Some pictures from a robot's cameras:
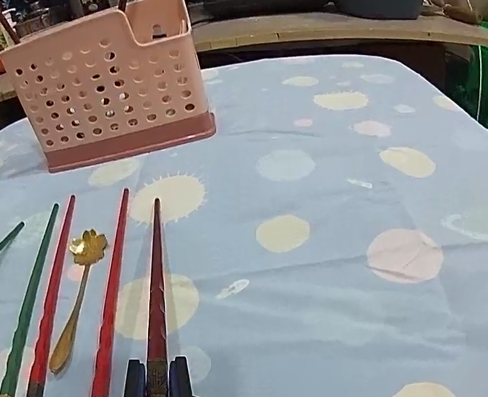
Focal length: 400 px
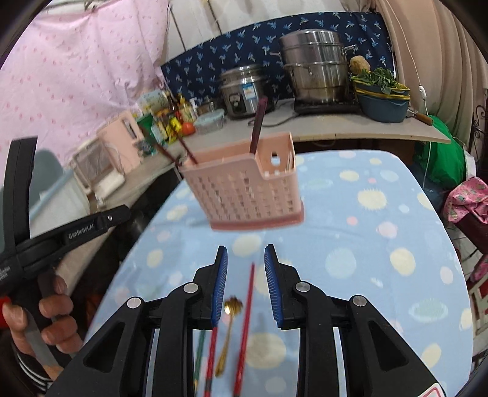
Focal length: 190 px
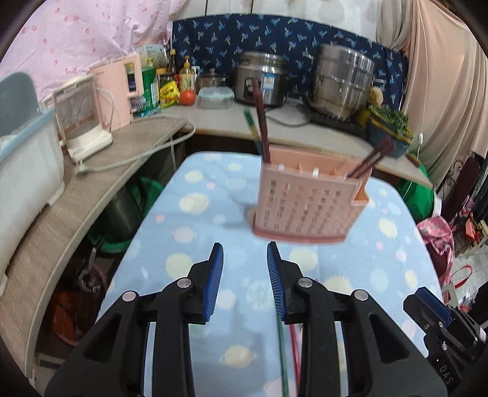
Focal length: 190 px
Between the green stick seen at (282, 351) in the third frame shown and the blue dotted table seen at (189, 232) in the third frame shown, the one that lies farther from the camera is the blue dotted table.
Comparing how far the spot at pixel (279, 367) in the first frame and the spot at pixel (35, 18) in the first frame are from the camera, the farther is the spot at pixel (35, 18) in the first frame.
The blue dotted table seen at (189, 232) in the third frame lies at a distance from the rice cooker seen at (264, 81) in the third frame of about 690 millimetres.
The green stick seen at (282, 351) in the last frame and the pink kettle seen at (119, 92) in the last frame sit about 746 millimetres from each other.
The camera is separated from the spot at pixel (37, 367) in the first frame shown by 185 millimetres.
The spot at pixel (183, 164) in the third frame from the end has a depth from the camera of 356 millimetres.
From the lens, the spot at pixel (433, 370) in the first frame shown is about 166 millimetres away.
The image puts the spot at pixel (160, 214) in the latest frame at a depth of 346 millimetres.
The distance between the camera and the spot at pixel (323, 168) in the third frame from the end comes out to 318 millimetres.
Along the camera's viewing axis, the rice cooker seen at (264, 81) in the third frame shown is 685 millimetres out.
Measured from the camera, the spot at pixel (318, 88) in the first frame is 481 millimetres away.
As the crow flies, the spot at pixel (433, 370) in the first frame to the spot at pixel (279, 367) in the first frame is 77 millimetres.
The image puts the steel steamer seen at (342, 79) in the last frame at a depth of 547 millimetres.
